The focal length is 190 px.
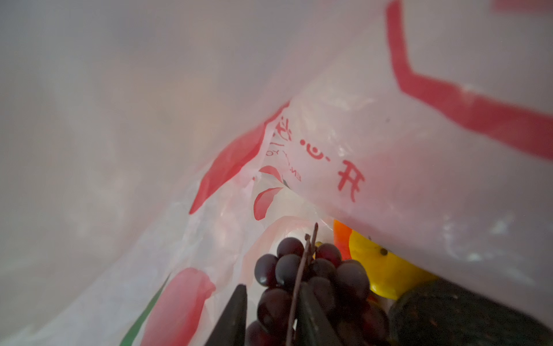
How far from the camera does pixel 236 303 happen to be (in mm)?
77

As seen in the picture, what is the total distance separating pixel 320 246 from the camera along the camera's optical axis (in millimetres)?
127

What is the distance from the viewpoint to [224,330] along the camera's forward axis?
2.56 inches

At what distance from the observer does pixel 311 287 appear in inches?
3.42

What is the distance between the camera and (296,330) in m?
0.083

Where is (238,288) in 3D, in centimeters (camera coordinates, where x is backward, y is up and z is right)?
(-8.9, -4.6, -1.5)

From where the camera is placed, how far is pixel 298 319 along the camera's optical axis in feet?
0.273

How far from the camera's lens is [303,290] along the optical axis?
8.5 centimetres

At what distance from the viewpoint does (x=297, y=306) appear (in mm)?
86

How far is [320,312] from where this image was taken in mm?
72
